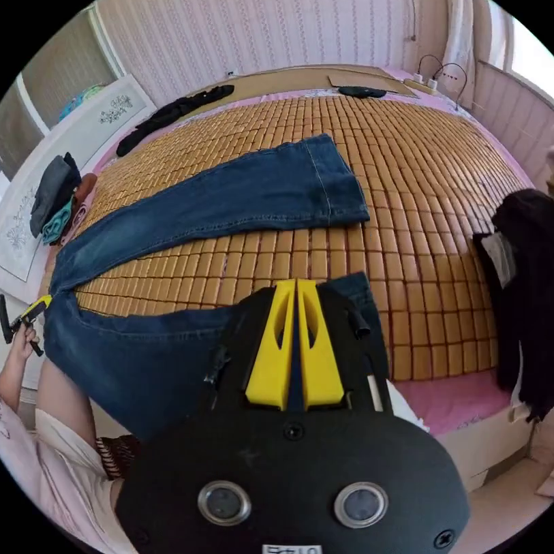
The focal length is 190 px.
distance camera pixel (198, 296)
(A) 22.0 cm
(B) 4.6 cm
(C) 10.1 cm
Answer: (A) 22.0 cm
What depth would a depth sensor at the camera report for pixel (432, 405)?
(A) 11.7 cm
(B) 7.0 cm
Answer: (A) 11.7 cm
Who's closer to the camera, pixel (251, 118) or pixel (133, 206)?
(A) pixel (251, 118)
(B) pixel (133, 206)
Answer: (B) pixel (133, 206)
Next: depth of pixel (287, 111) minus depth of pixel (339, 199).
(A) 28.7 cm
(B) 17.3 cm
(C) 78.7 cm
(D) 47.5 cm
Answer: (B) 17.3 cm
I'd like the distance from the camera to pixel (212, 262).
(A) 15.7 cm
(B) 10.5 cm
(C) 23.5 cm
Answer: (C) 23.5 cm
How far does pixel (339, 199) sit from pixel (198, 296)?
(A) 12.8 cm
(B) 21.0 cm
Answer: (B) 21.0 cm
